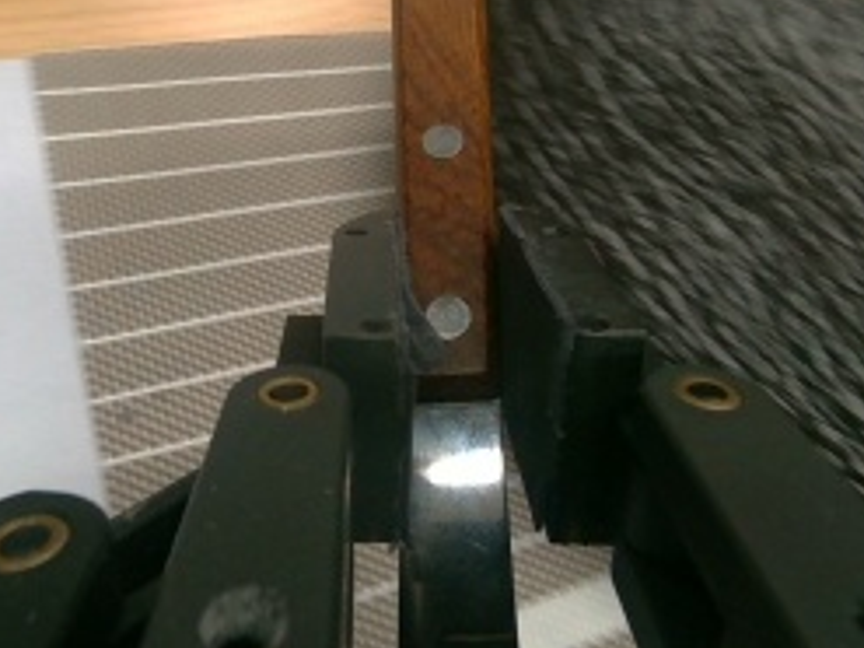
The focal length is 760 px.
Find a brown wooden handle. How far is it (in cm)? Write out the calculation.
Position in the image: (438, 50)
Opposite edges: (400, 136), (488, 132)
Apparent span = √((488 - 400)² + (136 - 132)²) = 88 px
Real span ≈ 1.2 cm
Distance from the camera = focal length × real span / apparent span = 760 × 1.2 / 88 = 10.4 cm
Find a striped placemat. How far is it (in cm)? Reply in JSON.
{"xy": [218, 141], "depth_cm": 18.6}
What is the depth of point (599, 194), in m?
0.196
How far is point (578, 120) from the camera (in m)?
0.203
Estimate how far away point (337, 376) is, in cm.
7.6
